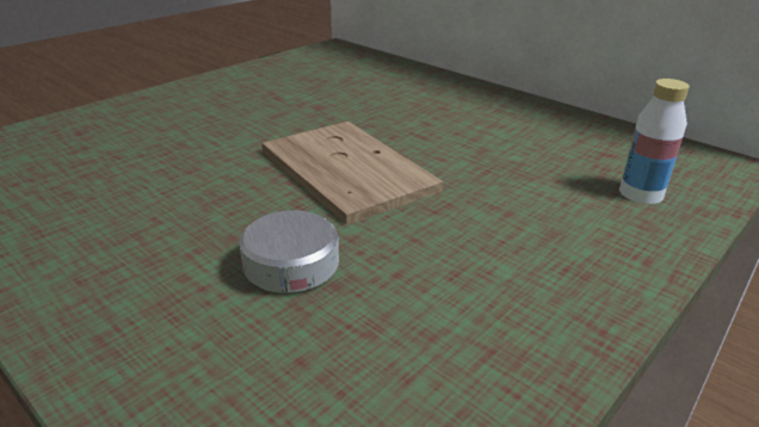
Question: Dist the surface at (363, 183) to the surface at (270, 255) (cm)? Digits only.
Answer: 18.2

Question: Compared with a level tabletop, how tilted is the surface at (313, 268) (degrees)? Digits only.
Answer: 89

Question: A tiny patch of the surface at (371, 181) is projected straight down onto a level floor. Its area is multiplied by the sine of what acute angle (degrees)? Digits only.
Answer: 90

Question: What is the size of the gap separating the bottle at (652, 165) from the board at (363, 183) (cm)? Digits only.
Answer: 19.7

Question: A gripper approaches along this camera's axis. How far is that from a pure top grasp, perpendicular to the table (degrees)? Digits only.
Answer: 58

